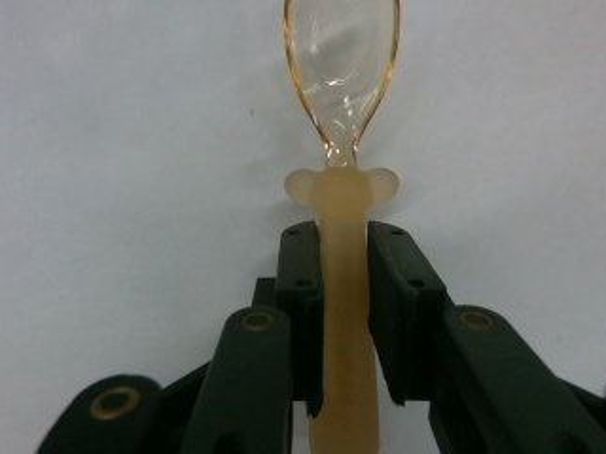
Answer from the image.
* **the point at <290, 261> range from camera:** 81 mm
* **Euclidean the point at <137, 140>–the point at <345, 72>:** 59 mm
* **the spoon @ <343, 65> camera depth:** 94 mm
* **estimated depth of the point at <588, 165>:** 120 mm
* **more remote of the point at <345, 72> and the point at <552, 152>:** The point at <552, 152>
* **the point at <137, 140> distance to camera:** 113 mm
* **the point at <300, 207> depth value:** 115 mm
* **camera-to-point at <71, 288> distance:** 112 mm
